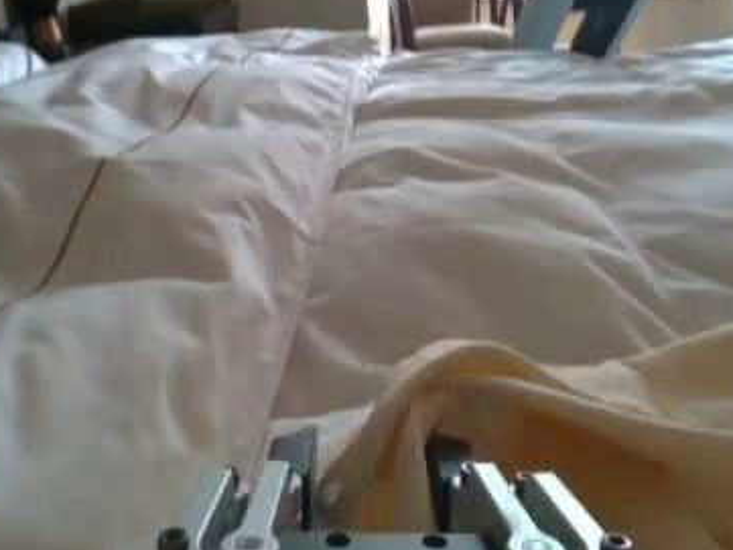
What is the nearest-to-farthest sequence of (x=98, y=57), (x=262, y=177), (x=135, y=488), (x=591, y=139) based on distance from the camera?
(x=135, y=488) → (x=262, y=177) → (x=591, y=139) → (x=98, y=57)

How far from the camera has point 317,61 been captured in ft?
3.37

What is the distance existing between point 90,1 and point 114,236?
8.330 feet

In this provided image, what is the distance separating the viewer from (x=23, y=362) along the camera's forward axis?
30.1 cm

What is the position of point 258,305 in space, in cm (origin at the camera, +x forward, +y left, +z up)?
(41.7, 6.9, -1.4)

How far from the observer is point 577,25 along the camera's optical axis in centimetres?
173.0

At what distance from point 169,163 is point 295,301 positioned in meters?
0.14

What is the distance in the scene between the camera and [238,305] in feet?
1.30

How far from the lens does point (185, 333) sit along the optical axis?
13.97 inches

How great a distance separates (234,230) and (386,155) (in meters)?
0.30

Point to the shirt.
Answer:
(382, 437)

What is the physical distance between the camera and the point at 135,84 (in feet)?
2.54

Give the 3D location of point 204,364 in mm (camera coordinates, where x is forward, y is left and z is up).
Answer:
(348, 86, -35)

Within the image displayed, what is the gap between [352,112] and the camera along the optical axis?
34.70 inches

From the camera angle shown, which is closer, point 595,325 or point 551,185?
point 595,325

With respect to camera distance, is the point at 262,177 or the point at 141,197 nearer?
the point at 141,197

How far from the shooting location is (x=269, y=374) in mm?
389

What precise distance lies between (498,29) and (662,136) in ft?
8.47
